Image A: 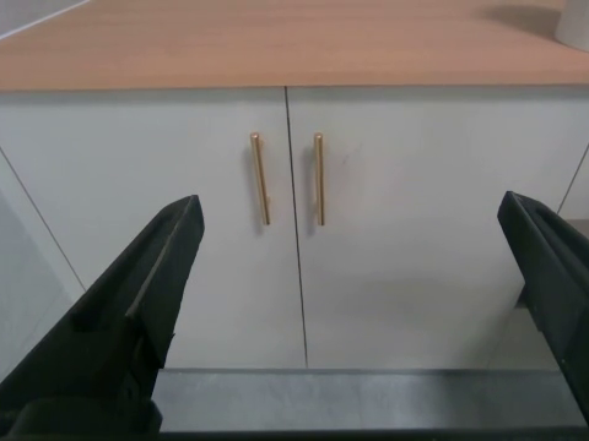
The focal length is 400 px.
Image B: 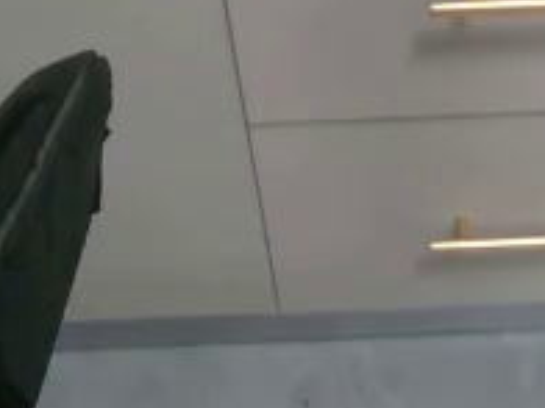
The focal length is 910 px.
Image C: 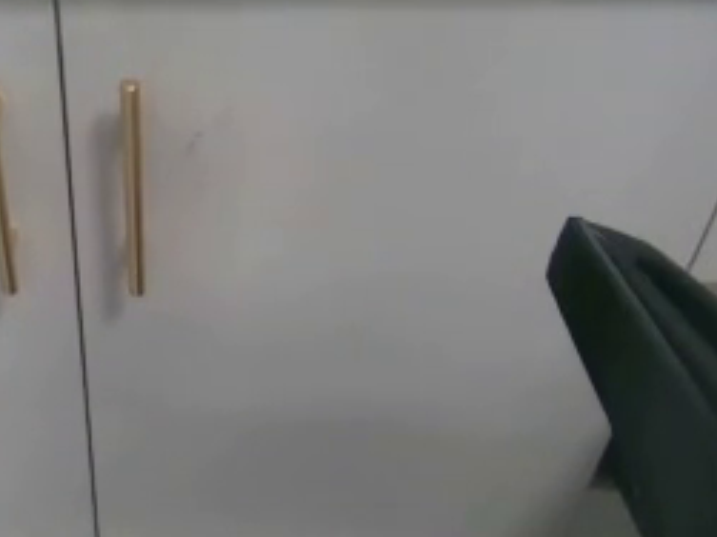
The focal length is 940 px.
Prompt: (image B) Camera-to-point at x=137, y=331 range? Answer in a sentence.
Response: Its depth is about 88.4 centimetres.

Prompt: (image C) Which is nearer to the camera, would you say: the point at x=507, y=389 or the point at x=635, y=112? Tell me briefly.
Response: The point at x=635, y=112.

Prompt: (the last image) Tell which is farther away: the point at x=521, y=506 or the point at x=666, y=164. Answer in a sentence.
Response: That's the point at x=521, y=506.

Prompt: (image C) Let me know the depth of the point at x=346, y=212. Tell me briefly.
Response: Depth: 58.6 centimetres.

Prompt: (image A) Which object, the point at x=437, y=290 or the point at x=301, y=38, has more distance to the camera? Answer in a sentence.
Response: It would be the point at x=437, y=290.

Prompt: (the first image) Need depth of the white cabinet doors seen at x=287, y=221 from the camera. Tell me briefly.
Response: 61.1 centimetres from the camera.

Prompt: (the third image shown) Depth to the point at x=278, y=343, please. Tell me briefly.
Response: Looks like 64.6 centimetres.

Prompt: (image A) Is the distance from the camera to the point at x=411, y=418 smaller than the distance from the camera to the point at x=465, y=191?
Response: No

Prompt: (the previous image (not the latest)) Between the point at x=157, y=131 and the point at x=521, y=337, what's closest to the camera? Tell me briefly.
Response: The point at x=157, y=131, it seems.

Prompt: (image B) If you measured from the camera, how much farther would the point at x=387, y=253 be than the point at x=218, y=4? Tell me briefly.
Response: Around 19.8 centimetres deeper.

